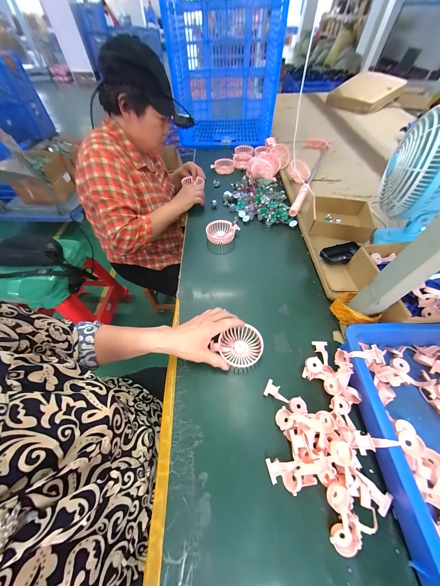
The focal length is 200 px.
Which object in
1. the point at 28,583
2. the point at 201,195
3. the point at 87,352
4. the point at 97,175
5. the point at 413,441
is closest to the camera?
the point at 28,583

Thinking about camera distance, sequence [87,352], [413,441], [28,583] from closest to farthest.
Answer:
[28,583]
[413,441]
[87,352]

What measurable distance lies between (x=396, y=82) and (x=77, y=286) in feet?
6.761

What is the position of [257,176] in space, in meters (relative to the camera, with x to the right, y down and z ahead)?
(0.139, -0.436, 0.736)

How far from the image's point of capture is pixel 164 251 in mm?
797

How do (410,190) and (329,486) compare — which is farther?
(410,190)

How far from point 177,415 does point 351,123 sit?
1.574 m

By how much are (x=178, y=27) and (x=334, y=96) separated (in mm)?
993

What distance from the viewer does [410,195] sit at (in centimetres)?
39.2

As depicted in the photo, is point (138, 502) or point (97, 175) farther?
point (97, 175)

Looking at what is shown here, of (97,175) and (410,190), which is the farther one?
(97,175)

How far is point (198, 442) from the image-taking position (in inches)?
13.05

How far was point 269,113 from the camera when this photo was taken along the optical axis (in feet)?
3.026

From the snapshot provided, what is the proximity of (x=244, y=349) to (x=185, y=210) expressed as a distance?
52.1cm

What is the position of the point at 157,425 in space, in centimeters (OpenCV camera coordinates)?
(-12.9, 27.3, 40.5)

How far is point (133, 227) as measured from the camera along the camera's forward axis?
2.018ft

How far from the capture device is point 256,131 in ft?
3.335

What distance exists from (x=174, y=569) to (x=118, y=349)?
12.11 inches

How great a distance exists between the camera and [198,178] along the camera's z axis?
78.7 cm

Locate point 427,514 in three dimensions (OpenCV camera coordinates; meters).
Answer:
(0.263, 0.281, 0.250)

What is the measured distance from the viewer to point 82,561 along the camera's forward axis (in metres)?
0.190

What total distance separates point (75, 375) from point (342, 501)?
0.393 m

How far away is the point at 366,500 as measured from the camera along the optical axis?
0.892 feet
